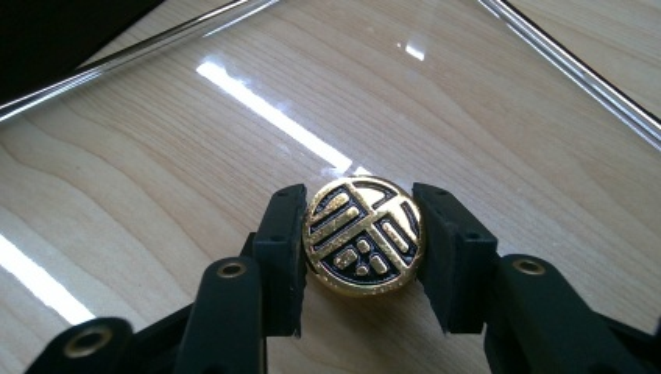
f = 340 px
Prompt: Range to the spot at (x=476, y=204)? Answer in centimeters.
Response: 12.3

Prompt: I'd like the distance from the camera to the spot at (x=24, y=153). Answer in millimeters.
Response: 133

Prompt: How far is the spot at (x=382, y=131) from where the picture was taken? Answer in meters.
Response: 0.136

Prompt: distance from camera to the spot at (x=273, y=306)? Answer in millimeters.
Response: 72

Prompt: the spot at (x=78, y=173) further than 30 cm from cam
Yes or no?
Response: No

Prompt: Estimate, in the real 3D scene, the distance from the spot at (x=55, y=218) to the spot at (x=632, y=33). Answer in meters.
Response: 0.254

